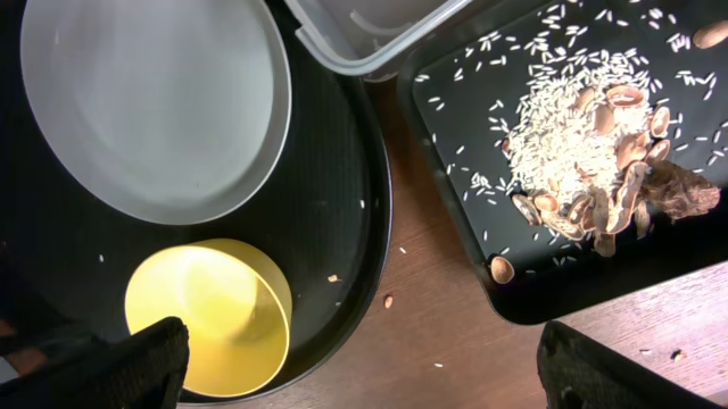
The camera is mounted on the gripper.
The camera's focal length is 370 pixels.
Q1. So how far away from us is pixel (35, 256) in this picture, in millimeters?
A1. It's about 318 millimeters away.

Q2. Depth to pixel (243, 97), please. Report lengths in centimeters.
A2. Close to 25.5 centimeters.

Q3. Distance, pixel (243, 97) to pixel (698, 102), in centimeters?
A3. About 29.0 centimeters.

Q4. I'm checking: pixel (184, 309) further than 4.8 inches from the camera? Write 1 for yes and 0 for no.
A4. 1

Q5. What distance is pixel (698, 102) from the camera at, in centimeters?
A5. Approximately 22.4 centimeters.

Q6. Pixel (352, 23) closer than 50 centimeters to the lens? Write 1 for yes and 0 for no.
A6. 1

